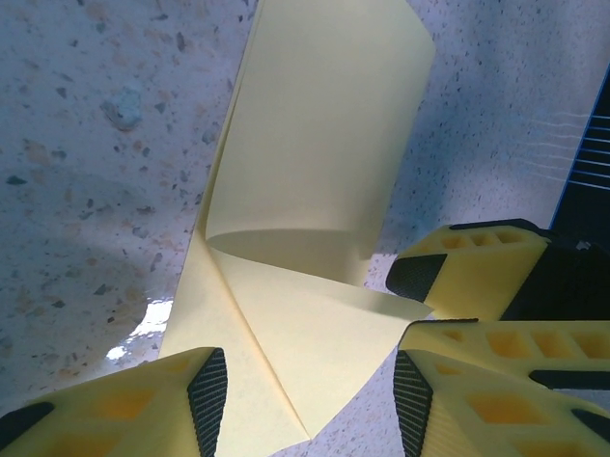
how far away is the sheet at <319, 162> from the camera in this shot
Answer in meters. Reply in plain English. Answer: Approximately 0.130 meters.
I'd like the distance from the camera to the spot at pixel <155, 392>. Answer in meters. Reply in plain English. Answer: Close to 0.068 meters.
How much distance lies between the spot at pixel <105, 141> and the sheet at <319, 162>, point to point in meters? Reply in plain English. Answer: I'd say 0.070 meters.
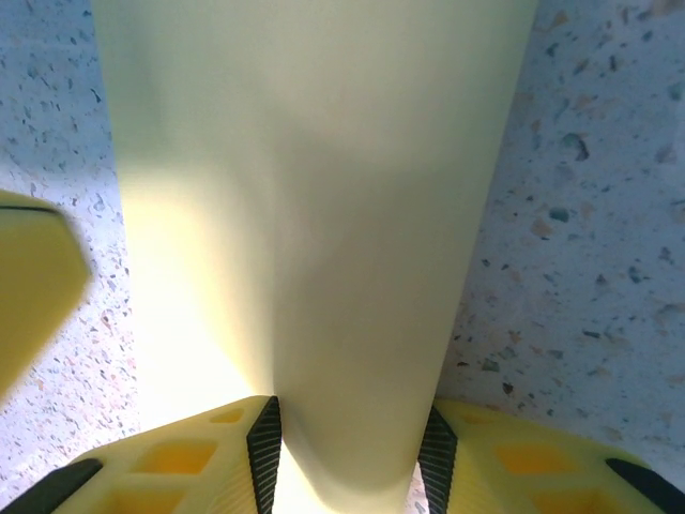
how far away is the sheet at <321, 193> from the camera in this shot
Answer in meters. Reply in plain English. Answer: Approximately 0.079 meters.
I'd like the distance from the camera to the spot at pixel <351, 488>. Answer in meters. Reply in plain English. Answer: Close to 0.094 meters.
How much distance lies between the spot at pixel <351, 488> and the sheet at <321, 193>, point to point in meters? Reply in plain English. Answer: I'd say 0.066 meters.
